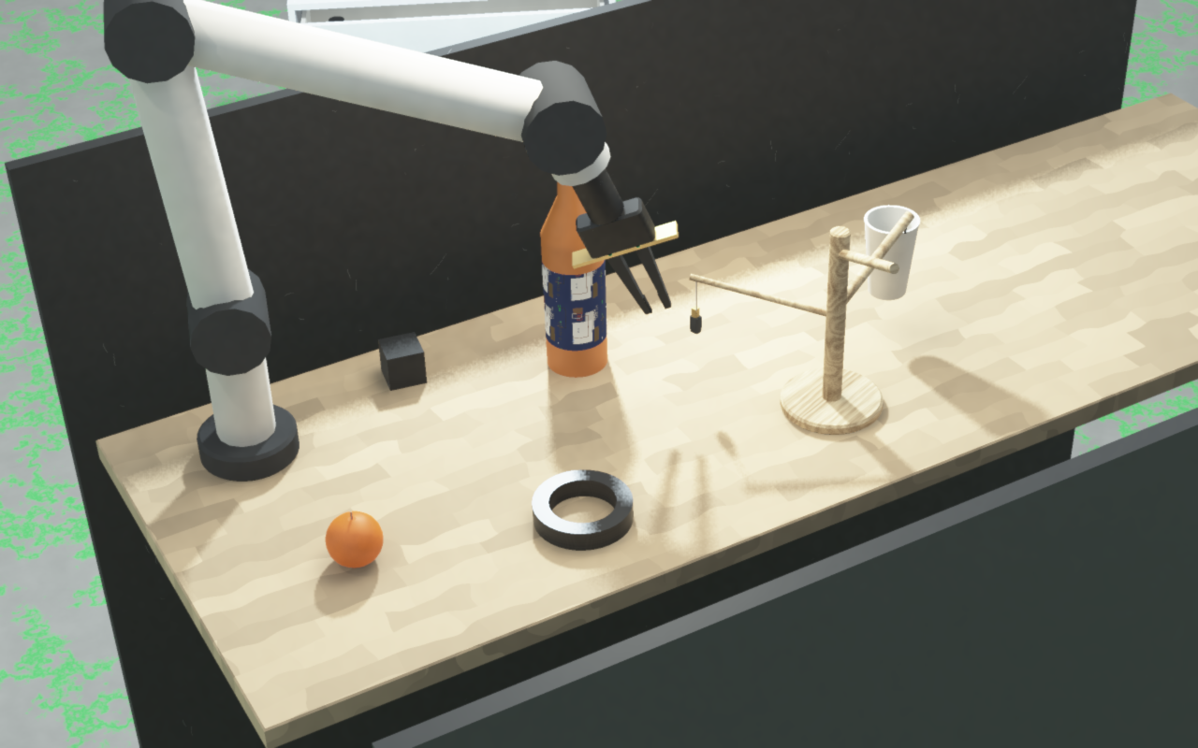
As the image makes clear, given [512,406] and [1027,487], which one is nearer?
[1027,487]

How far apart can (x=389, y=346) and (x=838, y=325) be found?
1.799 feet

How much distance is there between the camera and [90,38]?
513.9 cm

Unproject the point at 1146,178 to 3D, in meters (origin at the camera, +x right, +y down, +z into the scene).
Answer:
(0.775, -0.277, 2.774)

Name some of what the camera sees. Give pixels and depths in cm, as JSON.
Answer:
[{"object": "bottle", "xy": [572, 294], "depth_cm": 234.5}]

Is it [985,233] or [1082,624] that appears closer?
[1082,624]

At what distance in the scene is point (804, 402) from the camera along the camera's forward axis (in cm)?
233.8

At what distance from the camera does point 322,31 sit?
2.02 m

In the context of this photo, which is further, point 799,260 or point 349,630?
point 799,260

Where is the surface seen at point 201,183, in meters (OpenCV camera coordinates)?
(-0.418, -0.200, 2.061)

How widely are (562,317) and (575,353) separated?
54mm

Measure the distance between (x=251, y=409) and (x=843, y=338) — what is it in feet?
2.26

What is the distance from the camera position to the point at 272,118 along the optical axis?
236.1 cm

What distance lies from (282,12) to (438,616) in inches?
136.38

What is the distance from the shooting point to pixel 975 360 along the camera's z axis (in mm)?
2423

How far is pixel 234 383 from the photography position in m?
2.21

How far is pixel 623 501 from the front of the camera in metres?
2.18

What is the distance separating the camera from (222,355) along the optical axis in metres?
2.17
